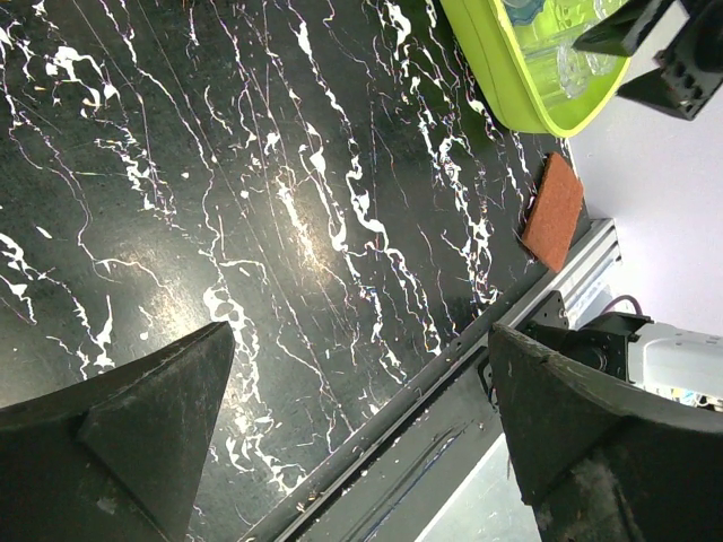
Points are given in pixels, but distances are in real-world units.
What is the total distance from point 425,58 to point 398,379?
356mm

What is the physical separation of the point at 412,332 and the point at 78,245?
0.324m

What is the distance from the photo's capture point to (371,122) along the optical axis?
445mm

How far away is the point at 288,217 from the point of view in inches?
15.49

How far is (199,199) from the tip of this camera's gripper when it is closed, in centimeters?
24.8

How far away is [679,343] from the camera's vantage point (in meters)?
0.446

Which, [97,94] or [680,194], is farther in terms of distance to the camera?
[680,194]

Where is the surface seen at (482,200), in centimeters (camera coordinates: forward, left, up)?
(55.1, -15.0, 9.4)

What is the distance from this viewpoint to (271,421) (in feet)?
1.279

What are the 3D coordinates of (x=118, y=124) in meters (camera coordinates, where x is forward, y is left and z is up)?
(0.311, 0.175, 0.107)

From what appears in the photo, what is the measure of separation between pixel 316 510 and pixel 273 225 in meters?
0.277

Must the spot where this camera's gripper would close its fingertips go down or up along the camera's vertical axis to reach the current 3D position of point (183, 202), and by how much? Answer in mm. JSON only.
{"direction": "up", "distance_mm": 75}

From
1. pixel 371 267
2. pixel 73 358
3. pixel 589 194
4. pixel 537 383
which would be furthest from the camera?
pixel 589 194

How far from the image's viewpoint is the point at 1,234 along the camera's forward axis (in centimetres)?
27.5

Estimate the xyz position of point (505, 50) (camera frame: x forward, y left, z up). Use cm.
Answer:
(45.7, -14.9, 23.5)

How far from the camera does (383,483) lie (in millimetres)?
467

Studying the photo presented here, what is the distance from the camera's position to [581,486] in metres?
0.086

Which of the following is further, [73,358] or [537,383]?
[73,358]

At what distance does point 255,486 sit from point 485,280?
0.353 meters

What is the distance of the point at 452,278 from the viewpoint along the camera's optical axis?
1.717ft

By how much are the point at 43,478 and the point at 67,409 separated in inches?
0.57

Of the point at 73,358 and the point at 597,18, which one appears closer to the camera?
the point at 73,358

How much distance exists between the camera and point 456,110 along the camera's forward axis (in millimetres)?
518

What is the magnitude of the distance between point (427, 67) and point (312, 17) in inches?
5.80

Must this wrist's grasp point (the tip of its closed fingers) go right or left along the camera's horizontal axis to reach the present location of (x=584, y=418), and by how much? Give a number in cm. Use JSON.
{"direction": "right", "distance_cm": 4.5}

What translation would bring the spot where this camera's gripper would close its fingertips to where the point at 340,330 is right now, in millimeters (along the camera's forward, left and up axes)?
(281, 20, -34)

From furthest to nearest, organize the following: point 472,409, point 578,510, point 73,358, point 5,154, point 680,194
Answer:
1. point 680,194
2. point 472,409
3. point 73,358
4. point 5,154
5. point 578,510
